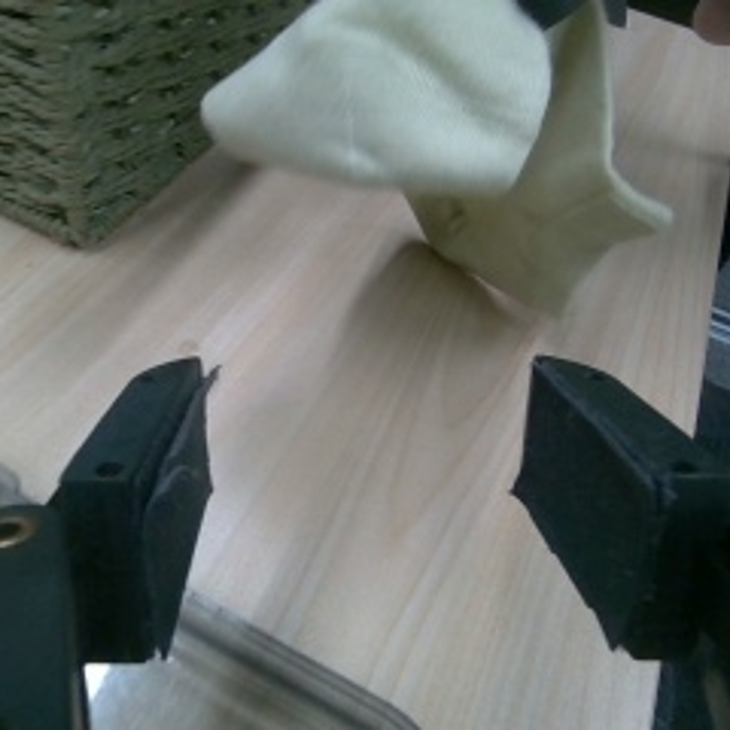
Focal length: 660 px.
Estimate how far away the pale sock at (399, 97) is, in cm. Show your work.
True span ≈ 6.8 cm
Edges: (205, 97), (545, 97)
Span in pixels = 545 - 205 = 340 px
Distance = focal length * true span / span in pixels = 660 * 6.8 / 340 = 13.2 cm
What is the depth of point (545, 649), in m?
0.160
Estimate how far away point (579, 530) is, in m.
0.088
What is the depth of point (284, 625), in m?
0.155
